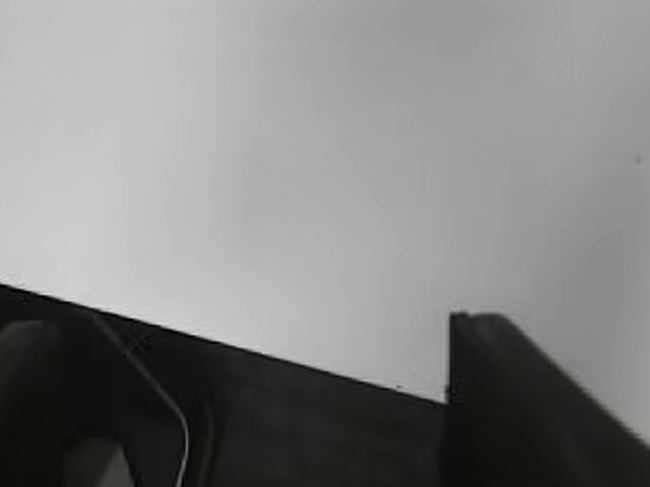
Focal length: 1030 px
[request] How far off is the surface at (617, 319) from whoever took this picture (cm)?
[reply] 31.8
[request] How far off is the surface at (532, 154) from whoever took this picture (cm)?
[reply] 31.3
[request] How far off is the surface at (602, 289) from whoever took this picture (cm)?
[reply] 31.7
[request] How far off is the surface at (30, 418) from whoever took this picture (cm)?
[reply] 10.4
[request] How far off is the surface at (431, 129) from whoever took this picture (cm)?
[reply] 31.1
